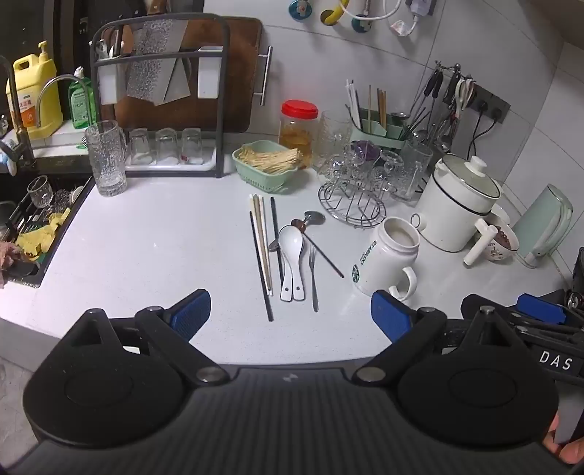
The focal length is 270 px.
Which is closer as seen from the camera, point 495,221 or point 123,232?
point 123,232

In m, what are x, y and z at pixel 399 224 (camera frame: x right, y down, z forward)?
(0.178, -0.009, 0.431)

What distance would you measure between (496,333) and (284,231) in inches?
16.97

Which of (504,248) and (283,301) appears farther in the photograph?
(504,248)

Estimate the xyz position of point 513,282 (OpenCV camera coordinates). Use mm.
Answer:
(598, 142, 549)

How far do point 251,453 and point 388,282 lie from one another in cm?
42.6

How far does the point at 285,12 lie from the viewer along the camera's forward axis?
0.51 metres

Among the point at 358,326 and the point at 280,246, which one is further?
the point at 280,246

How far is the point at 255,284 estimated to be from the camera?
0.44m

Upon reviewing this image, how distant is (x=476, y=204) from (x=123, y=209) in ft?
2.43

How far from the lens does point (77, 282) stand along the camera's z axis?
358mm

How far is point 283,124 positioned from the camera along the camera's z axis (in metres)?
0.64

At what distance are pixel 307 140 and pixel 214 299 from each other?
45.6 centimetres

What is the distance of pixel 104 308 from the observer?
343 mm

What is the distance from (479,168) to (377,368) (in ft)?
1.97

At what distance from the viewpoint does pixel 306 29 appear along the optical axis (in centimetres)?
54.1

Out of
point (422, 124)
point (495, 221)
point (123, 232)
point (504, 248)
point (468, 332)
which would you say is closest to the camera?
point (468, 332)

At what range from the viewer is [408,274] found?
390 millimetres

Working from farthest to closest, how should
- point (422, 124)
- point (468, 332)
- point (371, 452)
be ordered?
point (422, 124)
point (468, 332)
point (371, 452)

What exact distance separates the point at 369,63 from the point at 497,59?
0.47 meters

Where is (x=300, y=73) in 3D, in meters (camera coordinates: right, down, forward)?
(0.023, -0.402, 0.626)

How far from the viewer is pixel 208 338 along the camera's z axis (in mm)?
357

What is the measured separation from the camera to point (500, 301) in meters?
0.49
